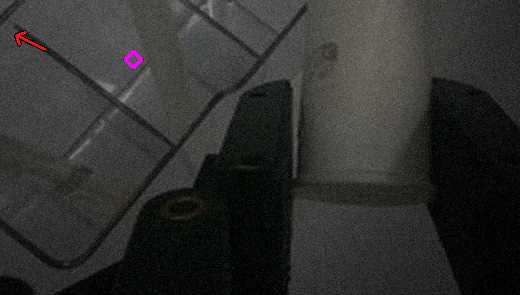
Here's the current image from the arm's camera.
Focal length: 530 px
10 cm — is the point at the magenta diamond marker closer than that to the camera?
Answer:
no
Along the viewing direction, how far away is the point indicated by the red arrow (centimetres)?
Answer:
16.3 cm
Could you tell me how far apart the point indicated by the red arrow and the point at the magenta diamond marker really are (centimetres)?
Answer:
7.5 cm
